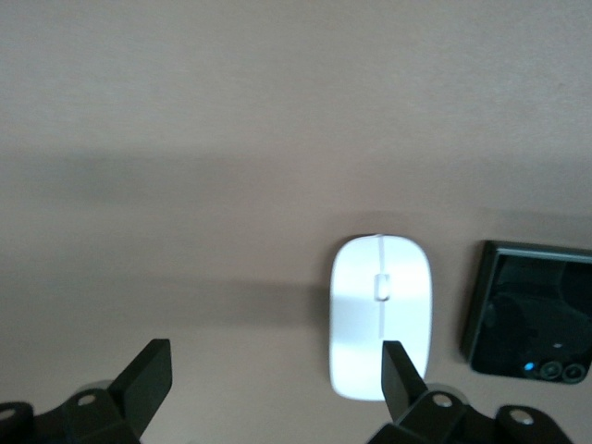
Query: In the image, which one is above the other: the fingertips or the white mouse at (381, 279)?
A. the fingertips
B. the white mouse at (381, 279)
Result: B
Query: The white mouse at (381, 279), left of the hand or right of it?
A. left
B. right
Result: B
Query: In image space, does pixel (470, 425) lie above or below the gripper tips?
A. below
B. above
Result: A
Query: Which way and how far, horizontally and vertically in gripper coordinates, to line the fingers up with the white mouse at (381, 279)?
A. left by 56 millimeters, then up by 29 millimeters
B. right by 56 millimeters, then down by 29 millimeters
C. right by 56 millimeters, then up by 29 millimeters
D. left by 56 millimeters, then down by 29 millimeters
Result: C
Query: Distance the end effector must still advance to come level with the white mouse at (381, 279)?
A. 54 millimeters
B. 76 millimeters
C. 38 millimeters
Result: C
